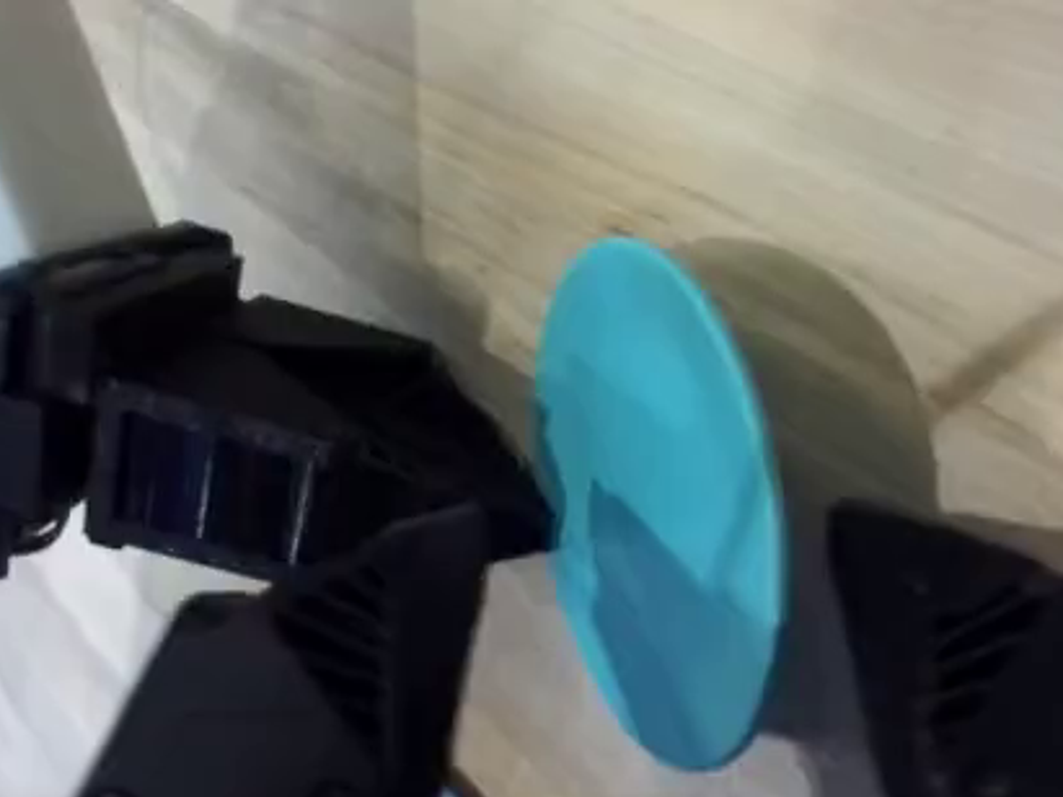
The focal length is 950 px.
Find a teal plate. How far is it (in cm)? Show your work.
Position in the image: (653, 443)
Edge pixels: (625, 240), (700, 768)
Size in pixels = sqrt((700 - 625)^2 + (768 - 240)^2) = 533 px
True size: about 10.9 cm
Depth = focal length * true size / size in pixels = 950 * 10.9 / 533 = 19.4 cm
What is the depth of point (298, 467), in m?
0.201
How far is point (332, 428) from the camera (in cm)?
20.7
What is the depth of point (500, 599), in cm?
27.4
